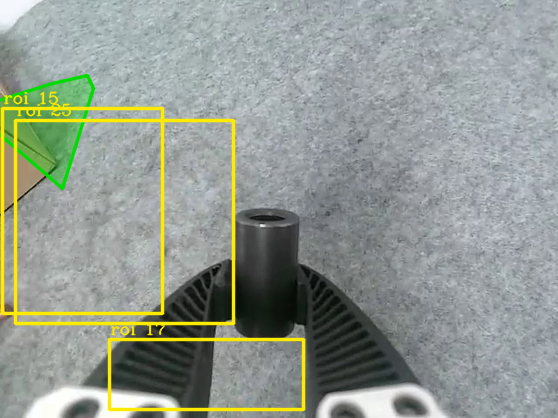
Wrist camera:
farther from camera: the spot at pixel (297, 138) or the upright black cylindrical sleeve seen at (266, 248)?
the spot at pixel (297, 138)
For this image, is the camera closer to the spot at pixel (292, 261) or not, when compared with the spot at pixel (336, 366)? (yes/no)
no
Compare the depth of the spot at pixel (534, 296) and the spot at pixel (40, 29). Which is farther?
the spot at pixel (40, 29)
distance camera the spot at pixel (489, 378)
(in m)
0.19 meters
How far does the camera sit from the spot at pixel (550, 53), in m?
0.25 meters
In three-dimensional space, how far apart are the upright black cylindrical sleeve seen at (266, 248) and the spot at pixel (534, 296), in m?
0.16 meters
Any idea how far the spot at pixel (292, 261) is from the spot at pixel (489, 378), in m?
0.13 meters
